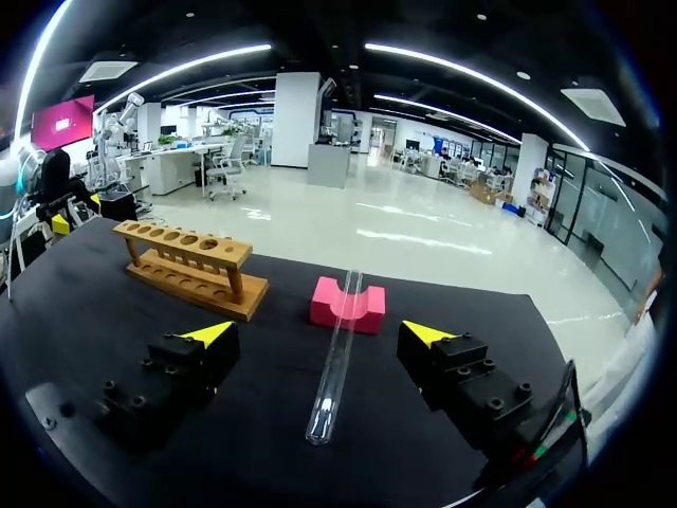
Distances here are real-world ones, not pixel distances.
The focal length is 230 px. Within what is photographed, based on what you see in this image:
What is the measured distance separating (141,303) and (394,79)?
17.832 feet

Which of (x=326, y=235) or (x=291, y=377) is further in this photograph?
(x=326, y=235)

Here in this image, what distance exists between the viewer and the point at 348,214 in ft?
9.249

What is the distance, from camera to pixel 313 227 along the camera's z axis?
2.413 meters

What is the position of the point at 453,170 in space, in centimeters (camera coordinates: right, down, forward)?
(347.1, -203.1, 507.1)

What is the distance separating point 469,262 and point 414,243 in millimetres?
667

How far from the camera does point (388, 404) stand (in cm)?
16.1

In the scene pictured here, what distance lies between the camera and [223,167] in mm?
2941

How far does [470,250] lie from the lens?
227.9 cm

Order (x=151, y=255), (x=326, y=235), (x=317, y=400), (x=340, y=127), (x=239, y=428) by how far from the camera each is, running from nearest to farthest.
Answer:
(x=239, y=428) → (x=317, y=400) → (x=151, y=255) → (x=326, y=235) → (x=340, y=127)

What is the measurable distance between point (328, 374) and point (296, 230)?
2.143 metres

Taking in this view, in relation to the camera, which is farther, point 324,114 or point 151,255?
point 324,114

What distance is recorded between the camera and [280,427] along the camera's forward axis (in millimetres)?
136

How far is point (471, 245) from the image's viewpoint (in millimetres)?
2416

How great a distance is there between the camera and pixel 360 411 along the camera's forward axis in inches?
6.13

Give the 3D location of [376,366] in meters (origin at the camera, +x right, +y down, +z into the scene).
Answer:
(0.052, 0.123, 0.200)

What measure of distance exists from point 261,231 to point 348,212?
1.213m

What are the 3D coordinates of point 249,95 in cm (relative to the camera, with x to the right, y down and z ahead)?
(-202.8, -405.3, 478.0)

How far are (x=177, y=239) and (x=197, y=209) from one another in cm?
282.3

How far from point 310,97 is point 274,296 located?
5104mm

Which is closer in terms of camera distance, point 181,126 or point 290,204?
point 290,204

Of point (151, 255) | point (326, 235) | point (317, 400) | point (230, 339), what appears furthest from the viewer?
point (326, 235)

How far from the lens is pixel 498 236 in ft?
9.315
